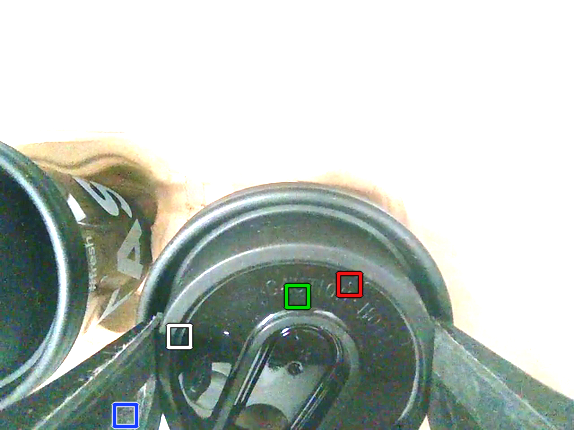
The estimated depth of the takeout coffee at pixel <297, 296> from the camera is 3.3 inches.
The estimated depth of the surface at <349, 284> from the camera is 3.2 inches.
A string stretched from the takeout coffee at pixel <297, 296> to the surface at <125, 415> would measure 1.8 inches.
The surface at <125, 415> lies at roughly 3.0 inches from the camera.
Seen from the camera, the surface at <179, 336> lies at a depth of 3.4 inches.
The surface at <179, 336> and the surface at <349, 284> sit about 1.7 inches from each other.
